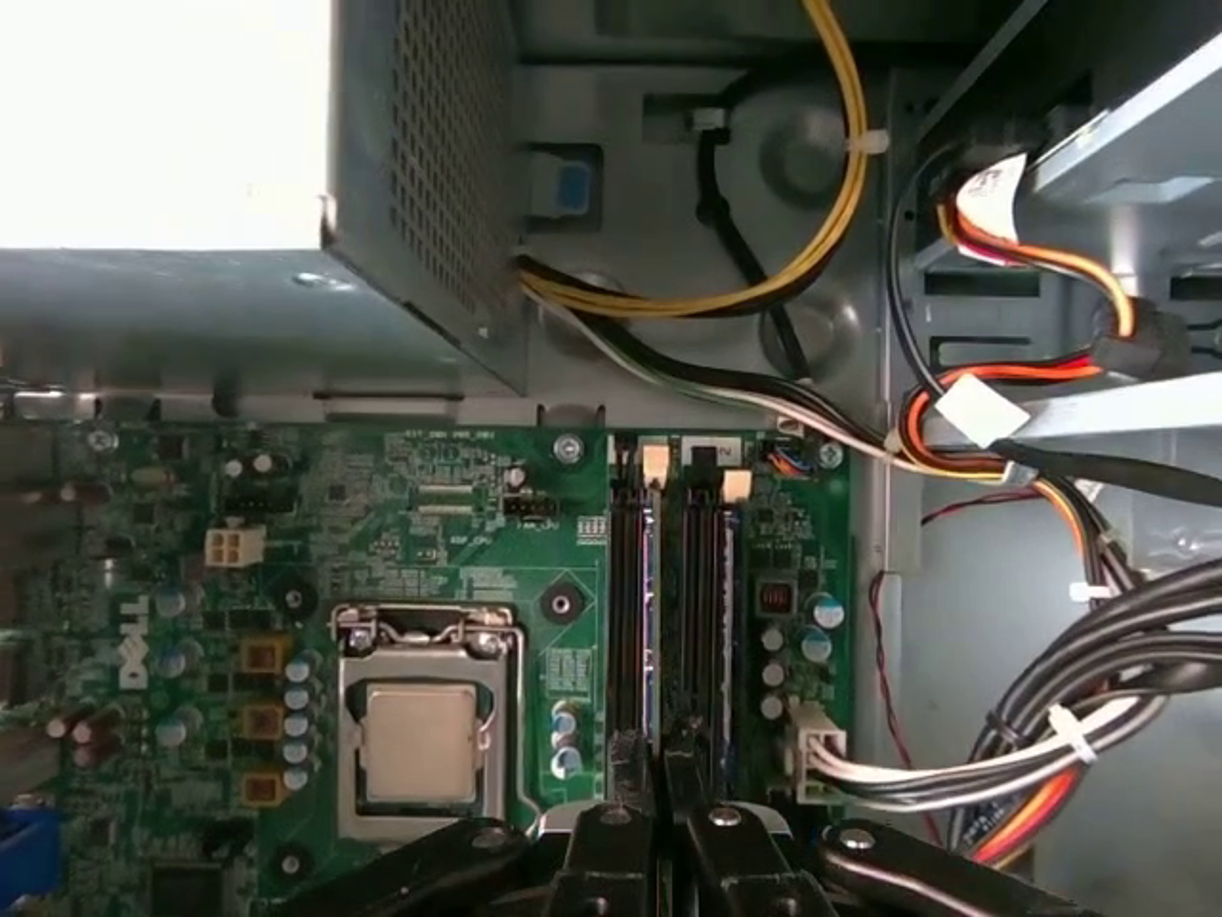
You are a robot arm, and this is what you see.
Right or left: which way would the processor socket need to move to be horizontally centred in the frame?
Answer: right
Does the processor socket exceed the width that fits between gripper fingers opened to 7.7 cm?
Answer: no
Which is it in the photo: is the green motherboard seen at (442, 518) up or down from the processor socket?
Answer: up
